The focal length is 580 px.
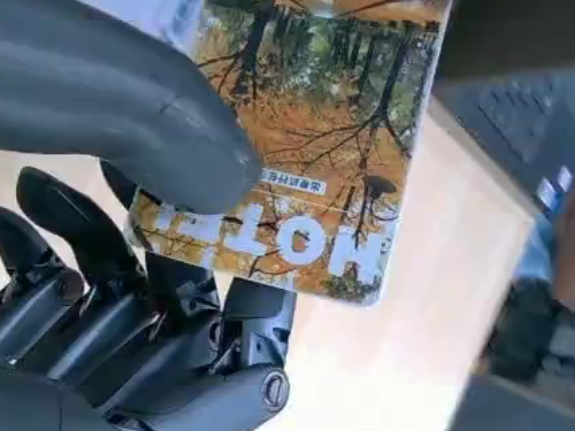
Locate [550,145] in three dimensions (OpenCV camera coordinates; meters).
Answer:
(0.211, -0.055, 0.491)

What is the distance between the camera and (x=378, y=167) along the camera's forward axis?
12.5 cm

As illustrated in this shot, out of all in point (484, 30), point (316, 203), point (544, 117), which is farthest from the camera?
point (544, 117)

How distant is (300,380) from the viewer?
1.179 ft

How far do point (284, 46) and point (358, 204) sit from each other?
3.9 cm

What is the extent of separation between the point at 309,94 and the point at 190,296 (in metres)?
0.054

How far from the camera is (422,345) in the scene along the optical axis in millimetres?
467

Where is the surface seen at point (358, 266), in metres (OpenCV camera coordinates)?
(0.014, 0.011, 0.122)

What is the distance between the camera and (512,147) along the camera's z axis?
0.450 metres

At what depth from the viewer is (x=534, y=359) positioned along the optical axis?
2.057m

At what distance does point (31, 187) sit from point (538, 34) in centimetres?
26.5

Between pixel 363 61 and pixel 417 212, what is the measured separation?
292 millimetres

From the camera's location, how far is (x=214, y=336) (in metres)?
0.131

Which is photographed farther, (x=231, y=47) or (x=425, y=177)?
(x=425, y=177)

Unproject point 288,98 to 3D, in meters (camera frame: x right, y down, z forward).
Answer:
(0.000, -0.025, 0.130)

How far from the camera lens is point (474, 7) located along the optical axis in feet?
1.199

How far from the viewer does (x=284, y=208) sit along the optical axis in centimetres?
12.5

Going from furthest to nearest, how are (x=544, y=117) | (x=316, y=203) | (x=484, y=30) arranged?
(x=544, y=117) > (x=484, y=30) > (x=316, y=203)

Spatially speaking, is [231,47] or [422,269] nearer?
[231,47]

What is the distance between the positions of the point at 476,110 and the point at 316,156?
30.9 cm

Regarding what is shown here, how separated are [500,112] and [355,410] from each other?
9.28 inches

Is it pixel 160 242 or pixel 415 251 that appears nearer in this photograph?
pixel 160 242

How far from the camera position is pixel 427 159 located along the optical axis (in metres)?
0.403
